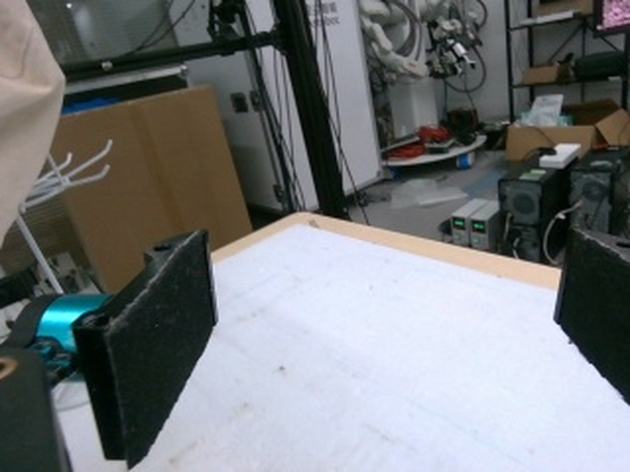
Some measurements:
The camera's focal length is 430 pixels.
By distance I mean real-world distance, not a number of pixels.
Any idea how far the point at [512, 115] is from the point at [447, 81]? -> Roughly 0.71m.
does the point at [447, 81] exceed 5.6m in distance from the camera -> no
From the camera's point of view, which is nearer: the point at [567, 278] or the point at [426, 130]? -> That's the point at [567, 278].
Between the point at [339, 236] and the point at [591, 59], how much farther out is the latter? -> I'd say 1.79m.
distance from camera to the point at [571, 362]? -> Around 0.34m.
